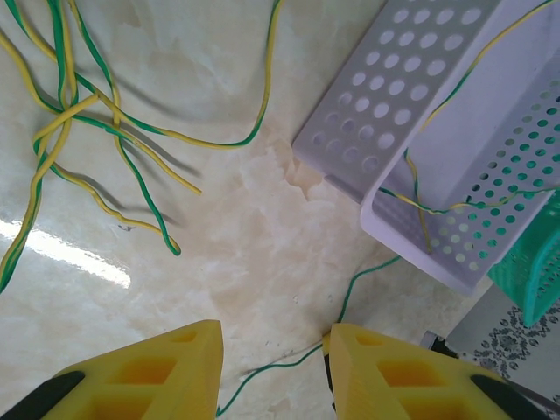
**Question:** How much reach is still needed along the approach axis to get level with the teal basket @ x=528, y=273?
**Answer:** About 22.9 centimeters

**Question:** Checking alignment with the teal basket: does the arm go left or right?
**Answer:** Right

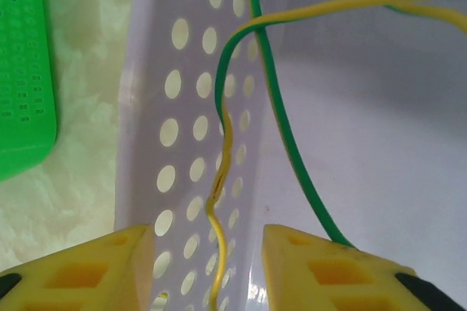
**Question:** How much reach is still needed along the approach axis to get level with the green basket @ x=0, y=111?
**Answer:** About 9.4 centimeters

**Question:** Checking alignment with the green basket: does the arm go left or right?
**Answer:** Left

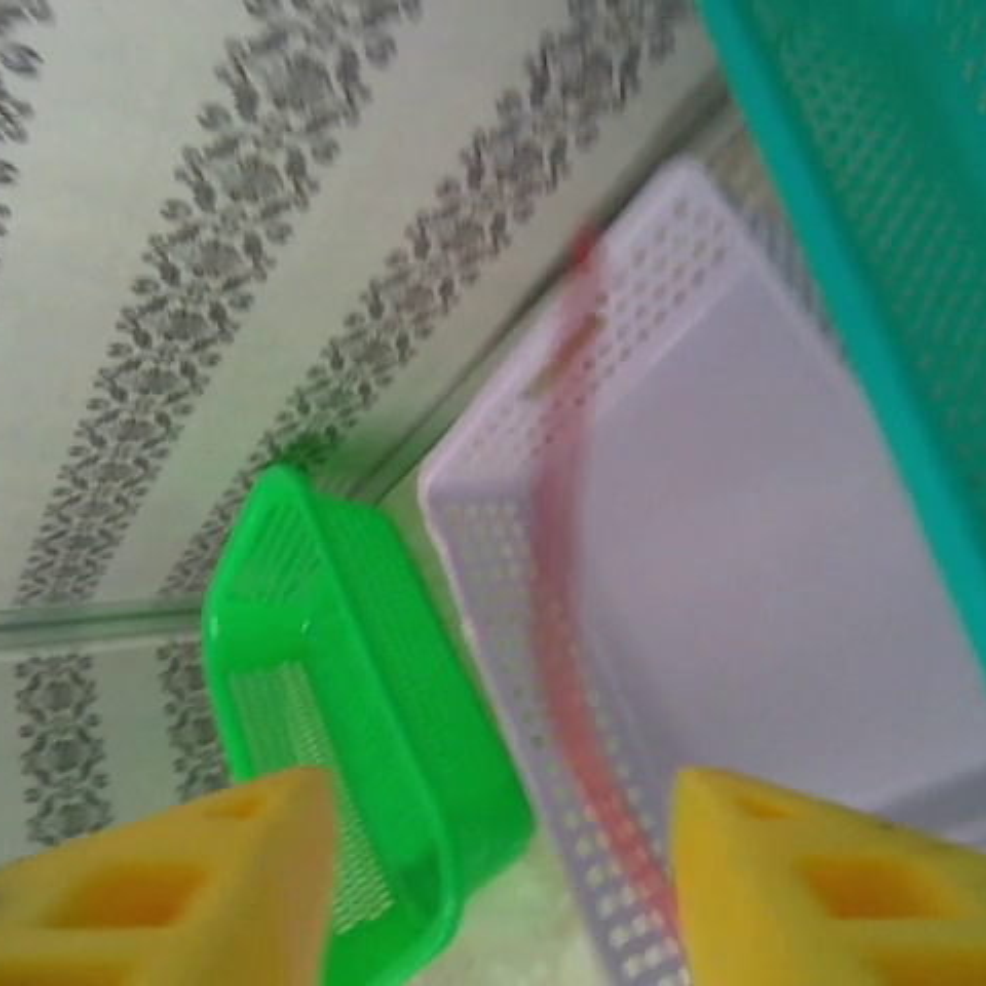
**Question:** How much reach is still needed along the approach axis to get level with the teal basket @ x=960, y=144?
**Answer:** About 28.4 centimeters

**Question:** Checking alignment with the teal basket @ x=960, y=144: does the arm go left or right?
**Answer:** Right

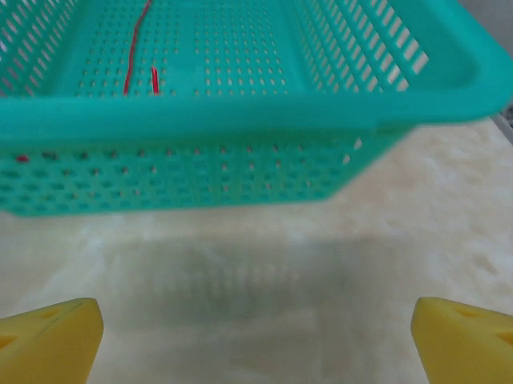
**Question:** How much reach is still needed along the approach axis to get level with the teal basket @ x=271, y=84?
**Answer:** About 20.8 centimeters

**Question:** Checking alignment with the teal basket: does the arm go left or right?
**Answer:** Right

